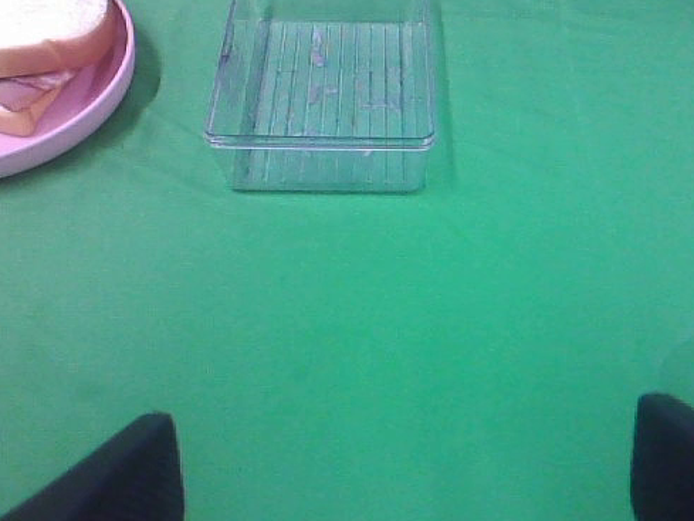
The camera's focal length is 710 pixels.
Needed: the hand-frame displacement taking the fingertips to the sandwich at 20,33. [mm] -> left 226 millimeters / up 50 millimeters / forward 372 millimeters
